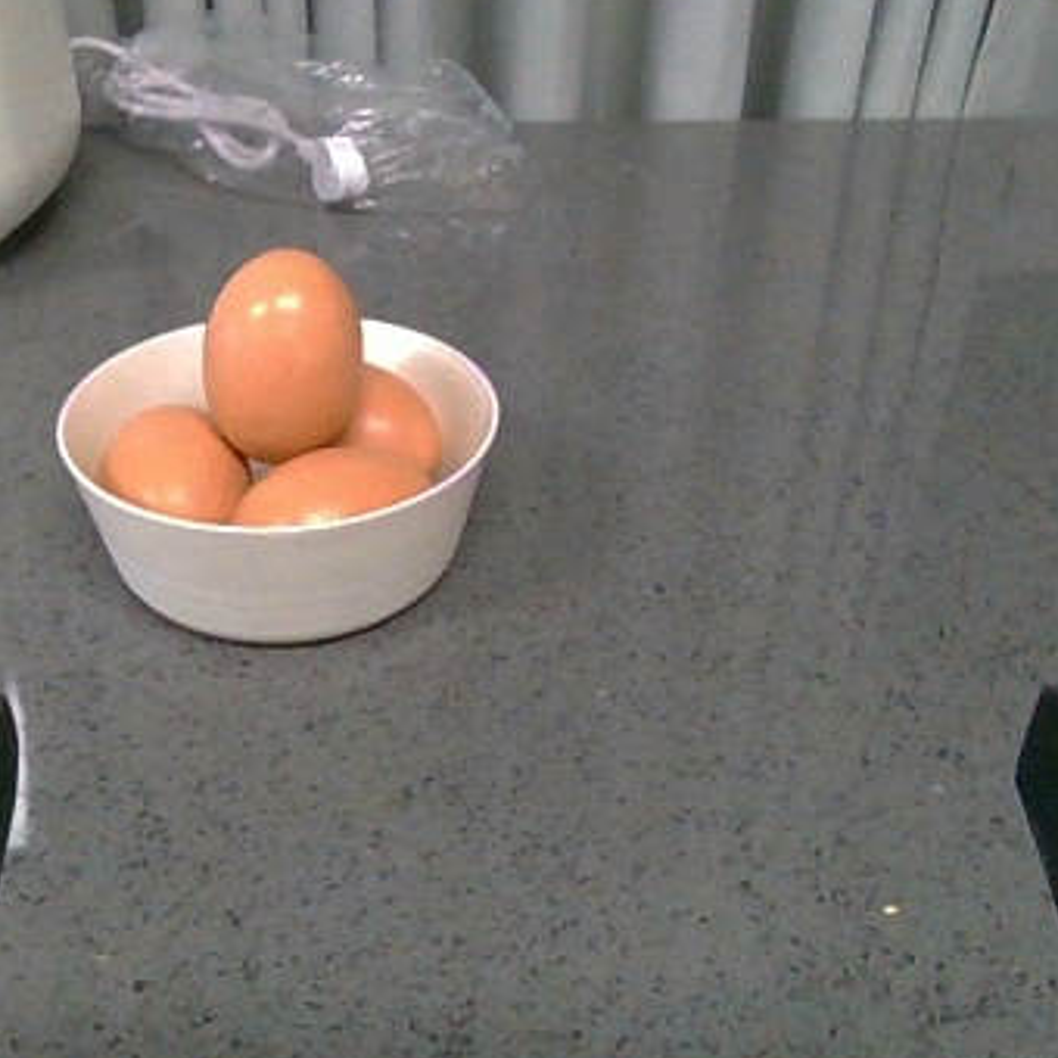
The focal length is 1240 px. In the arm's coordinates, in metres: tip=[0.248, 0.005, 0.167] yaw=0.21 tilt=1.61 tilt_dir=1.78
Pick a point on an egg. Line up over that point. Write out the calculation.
Egg: pixel (284, 331)
Spot straight below the gripper: below the image
Offset right in the image ≈ -0.038 m
Offset up in the image ≈ 0.218 m
Image right, in the arm's axes = (cos(yaw), sin(yaw)) = (cos(0.21), sin(0.21)) = (0.978, 0.208)
Image up, in the arm's axes = (-sin(yaw), cos(yaw)) = (-0.208, 0.978)
Move = offset right × image right + offset up × image up = -0.038 × (0.978, 0.208) + 0.218 × (-0.208, 0.978) = (-0.083, 0.205) m
Target = tip + move = (0.248, 0.005) + (-0.083, 0.205) = (0.165, 0.210) m
Distance to move = √((-0.083)² + 0.205²) = 0.221 m
Lined up to begin with (within 0.02 m)? 0.221 ≥ 0.02, so no
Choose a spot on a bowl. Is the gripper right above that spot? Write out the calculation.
Bowl: pixel (272, 586)
Spot straight below the gripper: below the image
Offset right in the image ≈ -0.041 m
Offset up in the image ≈ 0.172 m
Image right, in the arm's axes = (cos(yaw), sin(yaw)) = (cos(0.21), sin(0.21)) = (0.978, 0.208)
Image up, in the arm's axes = (-sin(yaw), cos(yaw)) = (-0.208, 0.978)
Move = offset right × image right + offset up × image up = -0.041 × (0.978, 0.208) + 0.172 × (-0.208, 0.978) = (-0.076, 0.160) m
Target = tip + move = (0.248, 0.005) + (-0.076, 0.160) = (0.172, 0.165) m
Distance to move = √((-0.076)² + 0.160²) = 0.177 m
Lined up (within 0.02 m)? 0.177 ≥ 0.02, so no
